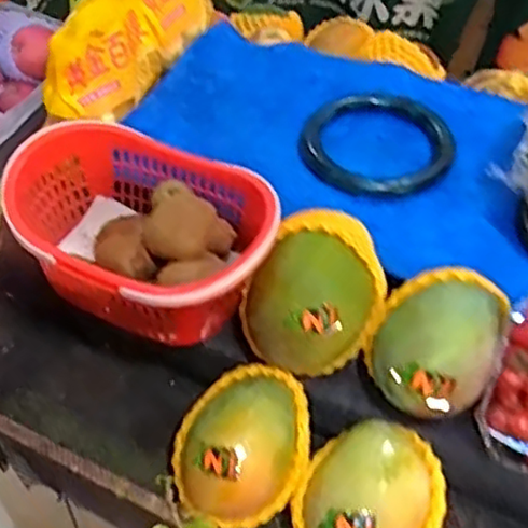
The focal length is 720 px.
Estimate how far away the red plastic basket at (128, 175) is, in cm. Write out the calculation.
Endpoints: (3, 170), (264, 260)
True size ≈ 27.8 cm
Size in pixels = √((264 − 3)² + (260 − 170)²) = 276 px
Distance = focal length × true size / size in pixels = 720 × 27.8 / 276 = 72.5 cm
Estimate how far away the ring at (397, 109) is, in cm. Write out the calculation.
Endpoints: (298, 140), (456, 152)
True size ≈ 16.6 cm
Size in pixels = √((456 − 298)² + (152 − 140)²) = 158 px
Distance = focal length × true size / size in pixels = 720 × 16.6 / 158 = 75.6 cm
